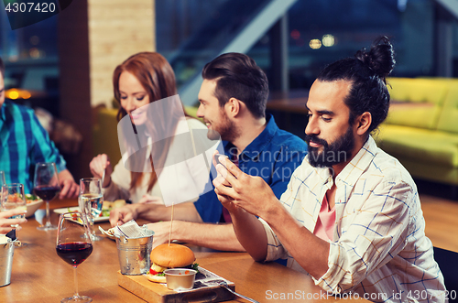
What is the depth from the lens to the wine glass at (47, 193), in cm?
327.5
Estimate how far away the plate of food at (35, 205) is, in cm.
336.4
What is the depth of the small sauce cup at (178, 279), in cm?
252.5
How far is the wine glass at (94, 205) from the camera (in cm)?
317.7
